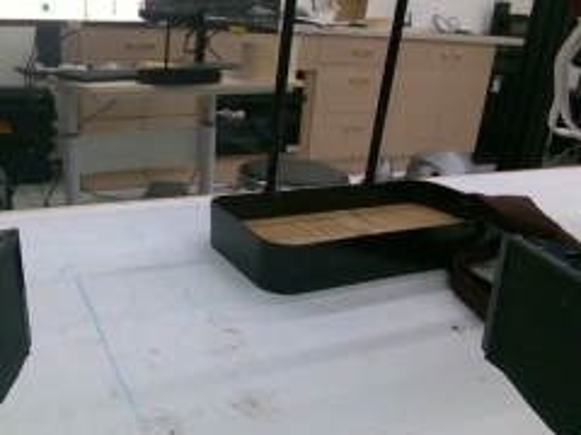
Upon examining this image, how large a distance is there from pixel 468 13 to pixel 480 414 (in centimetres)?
374.0

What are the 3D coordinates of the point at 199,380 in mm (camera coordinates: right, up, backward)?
(-38, -67, -211)

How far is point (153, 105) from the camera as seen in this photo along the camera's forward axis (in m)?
2.50

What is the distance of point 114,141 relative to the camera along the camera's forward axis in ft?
6.13

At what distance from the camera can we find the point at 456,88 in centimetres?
338.2

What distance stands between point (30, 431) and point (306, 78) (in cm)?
278.3

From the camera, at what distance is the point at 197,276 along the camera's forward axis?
305 mm

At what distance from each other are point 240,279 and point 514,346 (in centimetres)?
22.1

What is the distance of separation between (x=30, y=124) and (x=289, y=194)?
2.44 meters

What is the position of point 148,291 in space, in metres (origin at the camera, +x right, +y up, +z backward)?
(-0.078, -0.041, -0.280)

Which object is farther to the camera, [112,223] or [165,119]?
[165,119]

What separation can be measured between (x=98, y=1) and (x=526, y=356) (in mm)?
1793

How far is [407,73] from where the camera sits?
10.373ft

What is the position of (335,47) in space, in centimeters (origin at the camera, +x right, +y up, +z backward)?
(22.0, 89.7, -284.8)

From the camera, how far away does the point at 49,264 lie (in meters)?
0.30

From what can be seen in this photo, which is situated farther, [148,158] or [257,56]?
[148,158]

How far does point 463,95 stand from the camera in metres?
3.43

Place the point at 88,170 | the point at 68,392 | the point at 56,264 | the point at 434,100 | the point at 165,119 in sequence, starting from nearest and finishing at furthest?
the point at 68,392 → the point at 56,264 → the point at 88,170 → the point at 165,119 → the point at 434,100

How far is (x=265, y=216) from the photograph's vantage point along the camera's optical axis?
1.256 ft

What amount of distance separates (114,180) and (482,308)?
8.330 feet

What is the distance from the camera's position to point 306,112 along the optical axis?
2.89 meters

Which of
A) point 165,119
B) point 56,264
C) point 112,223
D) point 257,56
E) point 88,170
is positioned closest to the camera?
point 56,264
